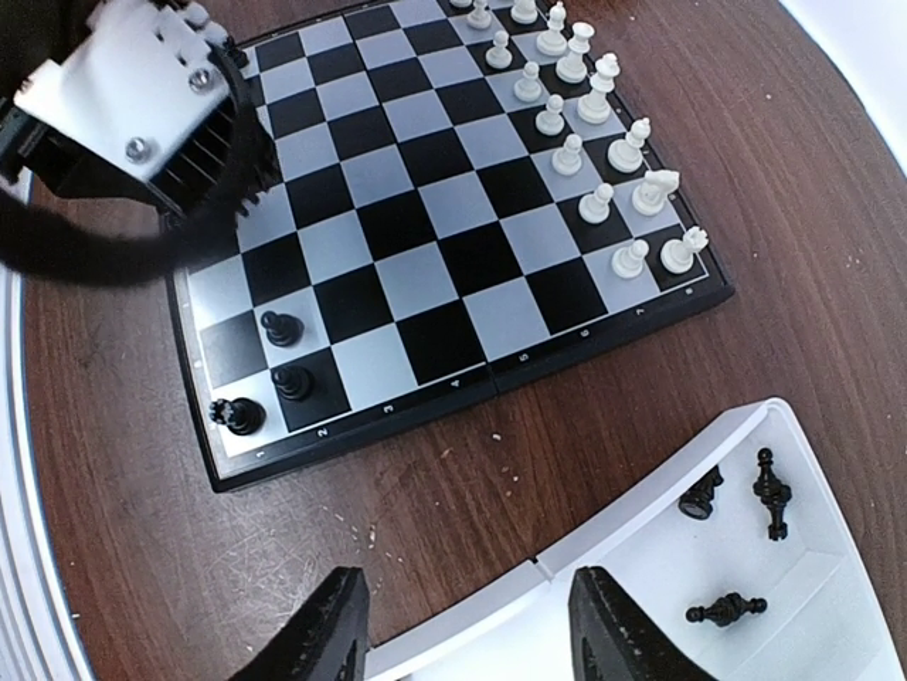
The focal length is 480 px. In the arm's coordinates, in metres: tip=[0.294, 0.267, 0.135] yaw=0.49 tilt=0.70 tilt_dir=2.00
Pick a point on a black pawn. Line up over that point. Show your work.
Black pawn: at (695, 504)
Spot straight below the gripper: (455, 531)
Offset right in the picture ~ 0.114 m
Offset up in the picture ~ 0.005 m
Picture right, in the arm's axes = (cos(yaw), sin(yaw)) = (cos(0.49), sin(0.49)) = (0.882, 0.471)
Picture up, in the arm's axes = (-sin(yaw), cos(yaw)) = (-0.471, 0.882)
Move = offset right * picture right + offset up * picture up = 0.114 * (0.882, 0.471) + 0.005 * (-0.471, 0.882) = (0.098, 0.058) m
Goal = tip + move = (0.294, 0.267) + (0.098, 0.058) = (0.392, 0.325) m
Length of the move = sqrt(0.098**2 + 0.058**2) = 0.114 m
Lined up before the move (within 0.02 m)? 0.114 >= 0.02, so no
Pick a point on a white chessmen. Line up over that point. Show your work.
White chessmen: at (659, 183)
Spot straight below the gripper: (455, 531)
Offset right in the picture ~ 0.101 m
Offset up in the picture ~ 0.157 m
Picture right, in the arm's axes = (cos(yaw), sin(yaw)) = (cos(0.49), sin(0.49)) = (0.882, 0.471)
Picture up, in the arm's axes = (-sin(yaw), cos(yaw)) = (-0.471, 0.882)
Move = offset right * picture right + offset up * picture up = 0.101 * (0.882, 0.471) + 0.157 * (-0.471, 0.882) = (0.015, 0.186) m
Goal = tip + move = (0.294, 0.267) + (0.015, 0.186) = (0.309, 0.453) m
Length of the move = sqrt(0.015**2 + 0.186**2) = 0.187 m
Lined up before the move (within 0.02 m)? 0.187 >= 0.02, so no
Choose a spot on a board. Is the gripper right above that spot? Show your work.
Board: at (442, 270)
Spot straight below the gripper: (455, 531)
Offset right in the picture ~ -0.005 m
Offset up in the picture ~ 0.120 m
Picture right, in the arm's axes = (cos(yaw), sin(yaw)) = (cos(0.49), sin(0.49)) = (0.882, 0.471)
Picture up, in the arm's axes = (-sin(yaw), cos(yaw)) = (-0.471, 0.882)
Move = offset right * picture right + offset up * picture up = -0.005 * (0.882, 0.471) + 0.120 * (-0.471, 0.882) = (-0.061, 0.103) m
Goal = tip + move = (0.294, 0.267) + (-0.061, 0.103) = (0.233, 0.370) m
Length of the move = sqrt((-0.061)**2 + 0.103**2) = 0.120 m
Lined up (within 0.02 m)? 0.120 >= 0.02, so no
